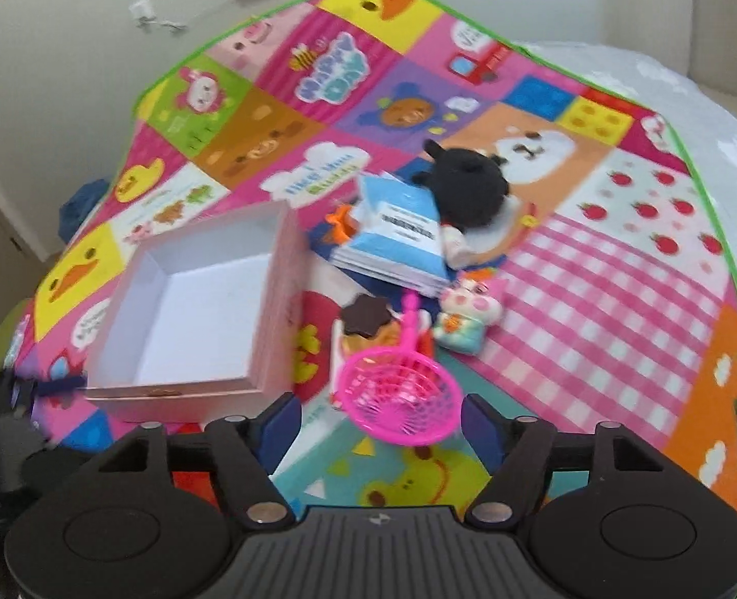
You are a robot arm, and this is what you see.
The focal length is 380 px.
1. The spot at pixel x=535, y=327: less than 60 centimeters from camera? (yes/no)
Yes.
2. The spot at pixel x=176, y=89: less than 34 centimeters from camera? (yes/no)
No.
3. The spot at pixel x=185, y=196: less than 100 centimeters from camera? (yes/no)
Yes.
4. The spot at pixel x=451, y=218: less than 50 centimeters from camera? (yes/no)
Yes.
